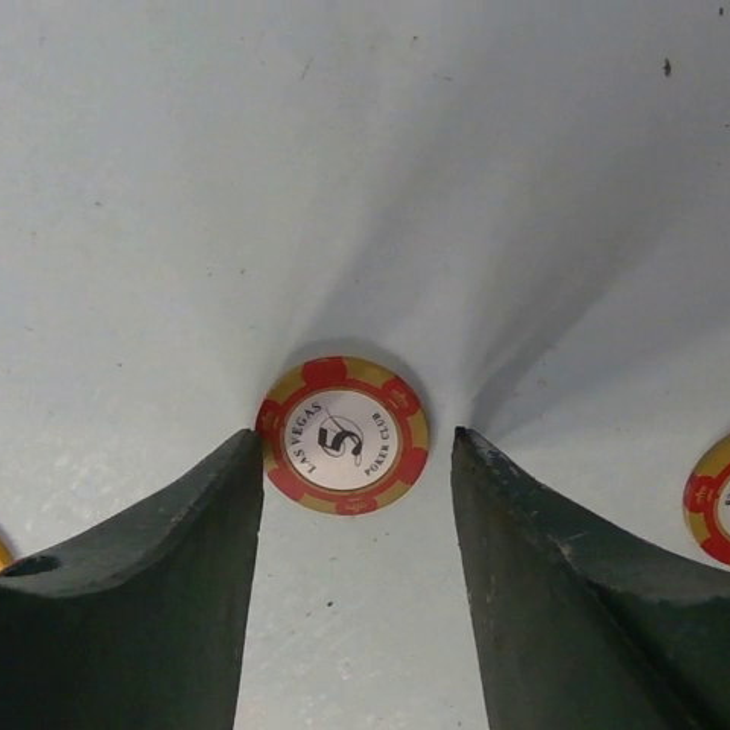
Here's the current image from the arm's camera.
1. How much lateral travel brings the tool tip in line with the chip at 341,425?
From here, 0.3 cm to the left.
